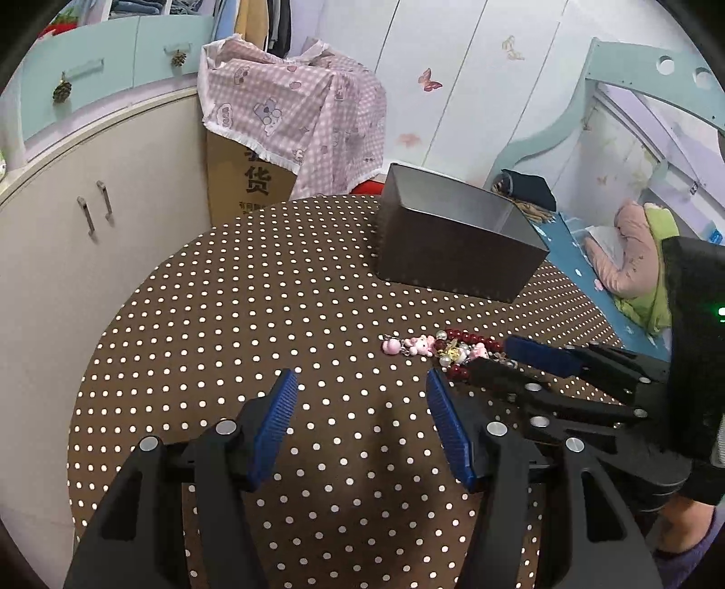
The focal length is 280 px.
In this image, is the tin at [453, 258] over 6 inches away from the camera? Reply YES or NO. YES.
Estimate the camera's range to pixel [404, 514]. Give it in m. 0.12 meters.
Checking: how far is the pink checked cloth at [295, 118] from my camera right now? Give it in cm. 63 centimeters.
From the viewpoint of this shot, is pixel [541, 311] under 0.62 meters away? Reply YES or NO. YES.
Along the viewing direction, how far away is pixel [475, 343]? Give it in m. 0.20 meters.
